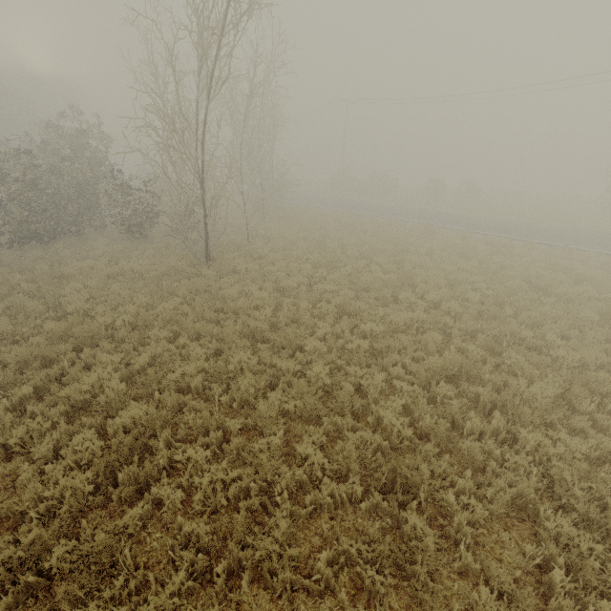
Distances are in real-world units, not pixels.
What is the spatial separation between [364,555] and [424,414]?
2857 mm

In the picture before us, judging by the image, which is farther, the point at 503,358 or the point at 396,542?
the point at 503,358

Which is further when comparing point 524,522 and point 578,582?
point 524,522

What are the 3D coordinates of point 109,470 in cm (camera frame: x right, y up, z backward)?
(-300, -251, -466)

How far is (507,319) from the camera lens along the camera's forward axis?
30.8 feet

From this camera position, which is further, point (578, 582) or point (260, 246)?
point (260, 246)

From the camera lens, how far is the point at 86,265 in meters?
13.4

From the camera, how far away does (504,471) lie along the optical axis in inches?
191

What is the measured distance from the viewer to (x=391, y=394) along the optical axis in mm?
6781

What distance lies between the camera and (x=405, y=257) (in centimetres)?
1555

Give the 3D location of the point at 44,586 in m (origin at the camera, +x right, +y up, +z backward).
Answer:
(-3.15, -3.40, -3.69)

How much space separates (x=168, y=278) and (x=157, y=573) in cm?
1053

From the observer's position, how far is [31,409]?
19.8 feet

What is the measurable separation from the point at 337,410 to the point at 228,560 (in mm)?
3045

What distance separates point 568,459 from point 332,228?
57.9 ft

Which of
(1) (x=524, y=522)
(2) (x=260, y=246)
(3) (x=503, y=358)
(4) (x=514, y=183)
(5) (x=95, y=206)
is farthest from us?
(4) (x=514, y=183)

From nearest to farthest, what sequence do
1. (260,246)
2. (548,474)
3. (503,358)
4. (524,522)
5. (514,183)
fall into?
(524,522), (548,474), (503,358), (260,246), (514,183)

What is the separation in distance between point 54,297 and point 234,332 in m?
6.65

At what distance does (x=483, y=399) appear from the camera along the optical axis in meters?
6.27

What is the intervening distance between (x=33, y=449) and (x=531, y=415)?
8683 mm

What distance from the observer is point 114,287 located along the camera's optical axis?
36.4 feet

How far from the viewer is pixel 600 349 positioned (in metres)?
7.88
